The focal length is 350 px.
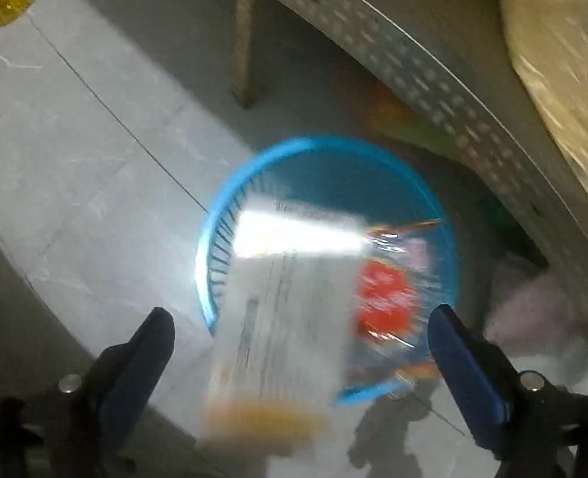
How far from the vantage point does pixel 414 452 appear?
51.6cm

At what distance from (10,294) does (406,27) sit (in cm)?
66.2

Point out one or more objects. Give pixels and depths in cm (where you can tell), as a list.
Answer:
- blue basket [329, 173]: 38.9 cm
- tiled floor [13, 128]: 48.3 cm
- white printed carton [283, 305]

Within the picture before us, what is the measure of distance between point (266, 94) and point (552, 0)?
468 millimetres

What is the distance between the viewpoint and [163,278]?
499 mm

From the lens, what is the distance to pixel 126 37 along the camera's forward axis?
21.07 inches

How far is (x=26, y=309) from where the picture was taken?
0.46 metres

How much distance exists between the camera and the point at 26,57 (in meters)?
0.50

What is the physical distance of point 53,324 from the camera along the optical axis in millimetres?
462

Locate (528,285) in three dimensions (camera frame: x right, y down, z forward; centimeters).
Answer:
(36.7, 7.8, 46.2)

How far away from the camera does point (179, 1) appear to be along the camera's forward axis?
557 millimetres

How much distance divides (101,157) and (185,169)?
149 millimetres

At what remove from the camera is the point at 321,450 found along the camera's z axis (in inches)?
19.63

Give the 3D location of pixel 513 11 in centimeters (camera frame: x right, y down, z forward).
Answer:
(16.2, -16.6, 18.2)

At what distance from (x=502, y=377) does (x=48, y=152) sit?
26.07 inches

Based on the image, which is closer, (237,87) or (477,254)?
(237,87)

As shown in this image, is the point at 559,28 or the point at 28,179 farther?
the point at 28,179

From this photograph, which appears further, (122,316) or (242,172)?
(122,316)
